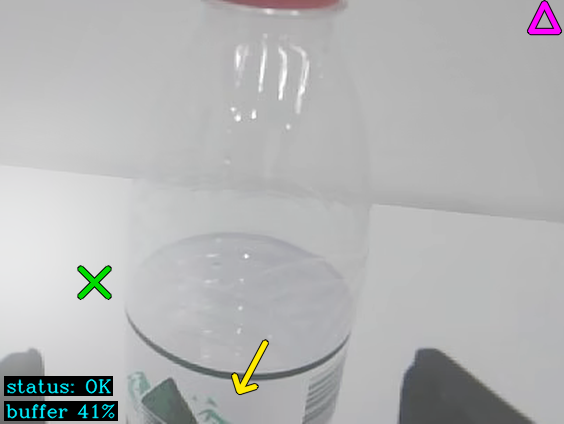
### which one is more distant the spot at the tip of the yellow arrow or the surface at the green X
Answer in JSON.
{"estimate": "surface at the green X"}

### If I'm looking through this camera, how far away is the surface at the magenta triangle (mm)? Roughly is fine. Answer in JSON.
{"estimate_mm": 459}

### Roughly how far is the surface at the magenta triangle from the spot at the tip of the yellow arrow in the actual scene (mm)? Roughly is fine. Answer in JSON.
{"estimate_mm": 380}

